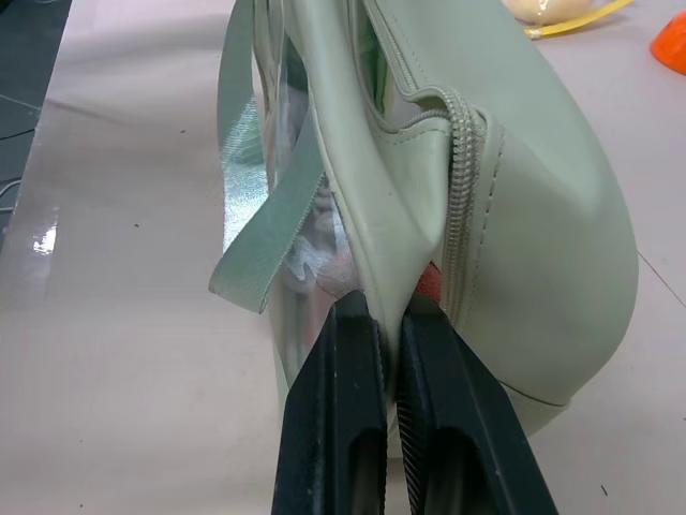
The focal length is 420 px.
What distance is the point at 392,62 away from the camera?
9.6 centimetres

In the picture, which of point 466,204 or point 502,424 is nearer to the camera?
point 502,424

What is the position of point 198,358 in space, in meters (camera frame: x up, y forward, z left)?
(-0.050, 0.210, 0.069)

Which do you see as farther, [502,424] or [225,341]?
[225,341]

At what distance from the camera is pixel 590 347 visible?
102 millimetres

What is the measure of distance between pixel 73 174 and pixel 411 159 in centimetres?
28.7

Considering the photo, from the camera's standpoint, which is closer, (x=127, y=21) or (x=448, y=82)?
(x=448, y=82)

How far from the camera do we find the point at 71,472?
176 millimetres

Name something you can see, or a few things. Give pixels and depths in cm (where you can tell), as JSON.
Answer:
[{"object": "webbing strap", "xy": [263, 232]}, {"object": "zipper", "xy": [462, 182], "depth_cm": 8.1}]

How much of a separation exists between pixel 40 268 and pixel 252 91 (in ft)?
0.538

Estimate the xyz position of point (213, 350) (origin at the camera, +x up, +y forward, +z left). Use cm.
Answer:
(-4.7, 21.4, 6.3)

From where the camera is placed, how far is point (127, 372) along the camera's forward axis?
20.4 cm

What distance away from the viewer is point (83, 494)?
0.172 meters

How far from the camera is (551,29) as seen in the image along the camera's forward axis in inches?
18.78

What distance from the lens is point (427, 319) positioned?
0.075m

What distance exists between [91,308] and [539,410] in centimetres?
21.7

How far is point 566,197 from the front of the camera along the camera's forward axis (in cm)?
8.6

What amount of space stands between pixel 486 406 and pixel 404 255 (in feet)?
0.098
